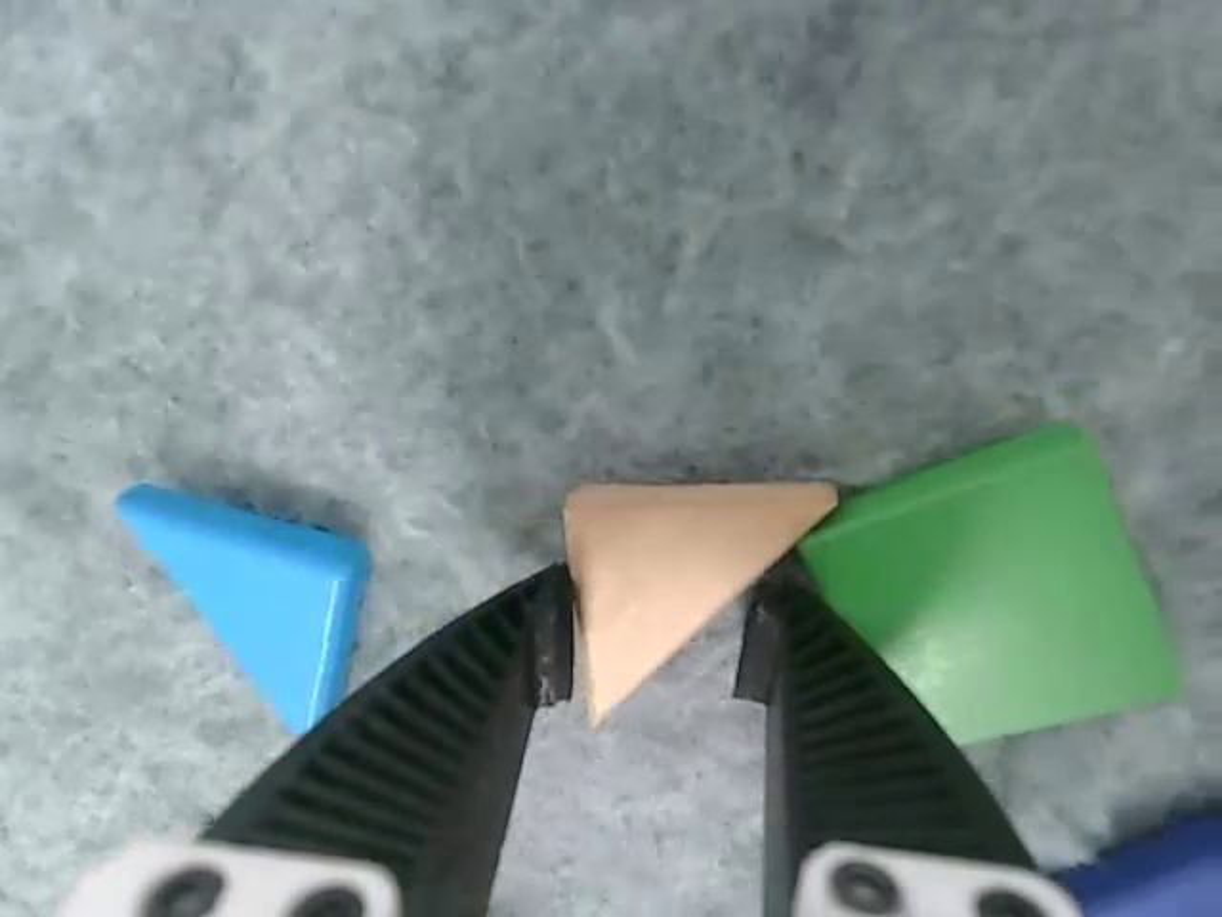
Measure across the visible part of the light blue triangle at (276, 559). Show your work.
Real span ≈ 2.1 cm
Edges: (205, 618), (316, 528)
Span in pixels = √((316 − 205)² + (618 − 528)²) = 143 px
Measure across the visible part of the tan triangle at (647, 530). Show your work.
Real span ≈ 2.2 cm
Edges: (605, 484), (718, 608)
Span in pixels = √((718 − 605)² + (608 − 484)²) = 168 px
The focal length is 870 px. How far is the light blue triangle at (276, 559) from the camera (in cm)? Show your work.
Depth = focal length × real span / span in pixels = 870 × 2.1 / 143 = 12.8 cm
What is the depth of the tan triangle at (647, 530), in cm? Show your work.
Depth = focal length × real span / span in pixels = 870 × 2.2 / 168 = 11.4 cm
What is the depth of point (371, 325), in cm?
11.8
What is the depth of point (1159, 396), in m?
0.104
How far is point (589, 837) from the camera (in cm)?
14.2
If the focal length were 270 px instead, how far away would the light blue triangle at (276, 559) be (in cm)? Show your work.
Depth = focal length × real span / span in pixels = 270 × 2.1 / 143 = 4.0 cm
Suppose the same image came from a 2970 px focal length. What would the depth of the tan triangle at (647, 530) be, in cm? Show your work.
Depth = focal length × real span / span in pixels = 2970 × 2.2 / 168 = 38.9 cm
